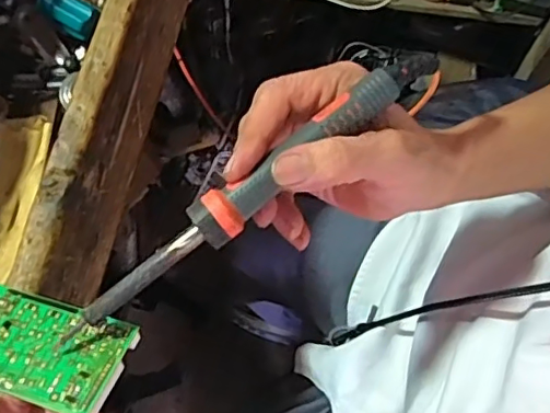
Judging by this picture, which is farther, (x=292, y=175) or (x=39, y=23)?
(x=39, y=23)

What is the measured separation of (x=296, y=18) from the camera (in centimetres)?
97.8

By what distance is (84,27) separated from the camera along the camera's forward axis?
0.49m

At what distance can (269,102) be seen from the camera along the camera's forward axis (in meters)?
0.31

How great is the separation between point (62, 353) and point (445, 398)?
0.24 m

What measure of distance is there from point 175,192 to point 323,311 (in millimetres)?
600

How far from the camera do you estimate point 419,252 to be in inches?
21.49

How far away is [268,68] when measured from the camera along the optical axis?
3.426ft

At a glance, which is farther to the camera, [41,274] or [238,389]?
[238,389]

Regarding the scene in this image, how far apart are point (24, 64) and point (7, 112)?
5.4 cm

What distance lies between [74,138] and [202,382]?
755mm

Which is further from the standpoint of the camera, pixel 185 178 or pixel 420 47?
pixel 185 178

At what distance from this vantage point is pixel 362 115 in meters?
0.31

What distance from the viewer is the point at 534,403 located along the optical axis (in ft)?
1.16

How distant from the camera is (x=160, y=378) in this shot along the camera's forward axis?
3.440ft

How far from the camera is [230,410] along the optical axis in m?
1.07

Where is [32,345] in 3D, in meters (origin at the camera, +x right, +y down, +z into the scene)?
(-0.127, 0.073, 0.321)

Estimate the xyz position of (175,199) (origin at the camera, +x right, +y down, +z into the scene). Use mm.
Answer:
(-185, -12, 1151)

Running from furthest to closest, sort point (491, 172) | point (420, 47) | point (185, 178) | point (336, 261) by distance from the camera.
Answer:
point (185, 178) > point (420, 47) > point (336, 261) > point (491, 172)

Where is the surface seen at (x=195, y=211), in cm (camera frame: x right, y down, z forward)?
(-4.0, 0.3, 30.8)

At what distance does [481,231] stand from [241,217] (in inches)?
9.90

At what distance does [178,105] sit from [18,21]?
455mm

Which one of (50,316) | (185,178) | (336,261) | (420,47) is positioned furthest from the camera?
(185,178)
